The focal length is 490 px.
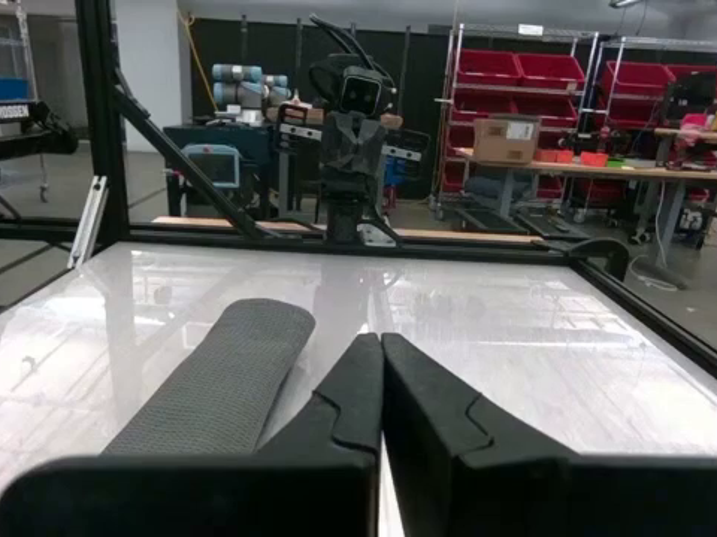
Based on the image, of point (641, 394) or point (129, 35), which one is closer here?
point (641, 394)

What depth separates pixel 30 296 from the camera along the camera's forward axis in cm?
52.4

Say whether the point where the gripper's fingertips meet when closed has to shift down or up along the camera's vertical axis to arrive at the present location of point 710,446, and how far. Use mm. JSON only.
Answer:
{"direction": "down", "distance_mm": 117}

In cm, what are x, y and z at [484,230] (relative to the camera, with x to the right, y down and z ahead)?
(59.3, -18.0, 232.6)

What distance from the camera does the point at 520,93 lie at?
14.648 ft

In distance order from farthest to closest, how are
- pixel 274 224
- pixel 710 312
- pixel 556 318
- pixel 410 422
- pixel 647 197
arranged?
1. pixel 647 197
2. pixel 710 312
3. pixel 274 224
4. pixel 556 318
5. pixel 410 422

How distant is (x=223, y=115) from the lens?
2.77 metres

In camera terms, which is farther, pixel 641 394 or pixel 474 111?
pixel 474 111

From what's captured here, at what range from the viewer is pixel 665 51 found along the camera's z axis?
14.982 ft

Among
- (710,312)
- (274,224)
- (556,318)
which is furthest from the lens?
(710,312)

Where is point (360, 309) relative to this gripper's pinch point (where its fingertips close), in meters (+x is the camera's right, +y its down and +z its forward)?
(-0.003, 0.029, 0.455)

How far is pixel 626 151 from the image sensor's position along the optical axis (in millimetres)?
3498

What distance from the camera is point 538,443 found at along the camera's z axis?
0.06 meters

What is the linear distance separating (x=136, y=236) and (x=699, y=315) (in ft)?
10.18

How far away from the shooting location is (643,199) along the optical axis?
417.9 centimetres

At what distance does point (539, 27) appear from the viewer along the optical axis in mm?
4457

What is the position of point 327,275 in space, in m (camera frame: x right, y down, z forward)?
(-0.043, 0.009, 0.661)

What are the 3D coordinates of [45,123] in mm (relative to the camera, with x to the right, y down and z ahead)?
(-596, -277, 885)

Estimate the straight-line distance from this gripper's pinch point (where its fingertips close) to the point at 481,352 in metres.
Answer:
0.40

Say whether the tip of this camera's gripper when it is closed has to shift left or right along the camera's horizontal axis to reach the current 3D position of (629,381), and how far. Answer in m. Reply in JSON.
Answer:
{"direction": "right", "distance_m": 0.247}

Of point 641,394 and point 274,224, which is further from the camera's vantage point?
point 274,224

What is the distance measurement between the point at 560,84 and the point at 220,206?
14.769ft

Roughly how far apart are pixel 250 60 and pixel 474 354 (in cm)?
473.6

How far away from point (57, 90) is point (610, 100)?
5135 millimetres

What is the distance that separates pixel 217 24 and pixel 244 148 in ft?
8.27

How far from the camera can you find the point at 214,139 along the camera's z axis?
267.2 centimetres

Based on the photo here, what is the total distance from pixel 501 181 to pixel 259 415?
3.41 meters
